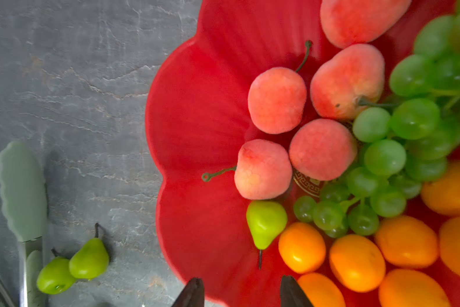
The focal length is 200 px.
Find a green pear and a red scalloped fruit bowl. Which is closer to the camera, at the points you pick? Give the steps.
Green pear: pixel (89, 260), depth ~ 18.4 cm
Red scalloped fruit bowl: pixel (251, 35), depth ~ 13.8 cm
Depths: 13.8 < 18.4
Closer to the camera: red scalloped fruit bowl
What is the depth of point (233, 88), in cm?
15.1
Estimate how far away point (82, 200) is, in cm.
21.1
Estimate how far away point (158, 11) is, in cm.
18.3
